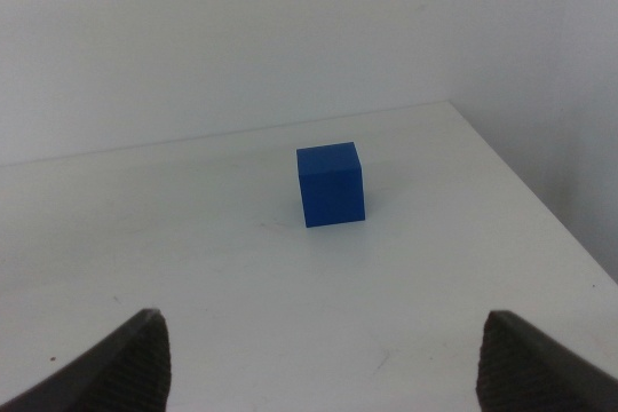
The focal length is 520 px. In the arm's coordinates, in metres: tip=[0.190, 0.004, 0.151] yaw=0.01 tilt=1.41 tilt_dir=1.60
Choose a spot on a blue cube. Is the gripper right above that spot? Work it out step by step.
Blue cube: at (330, 169)
Going straight down, the gripper lands: below the image
Error right in the image ~ 0.008 m
Error up in the image ~ 0.283 m
Image right, in the arm's axes = (cos(yaw), sin(yaw)) = (cos(0.01), sin(0.01)) = (1.000, 0.010)
Image up, in the arm's axes = (-sin(yaw), cos(yaw)) = (-0.010, 1.000)
Move = error right * image right + error up * image up = 0.008 * (1.000, 0.010) + 0.283 * (-0.010, 1.000) = (0.005, 0.283) m
Target = tip + move = (0.190, 0.004) + (0.005, 0.283) = (0.195, 0.287) m
Distance to move = sqrt(0.005**2 + 0.283**2) = 0.283 m
Lined up (within 0.02 m)? 0.283 >= 0.02, so no
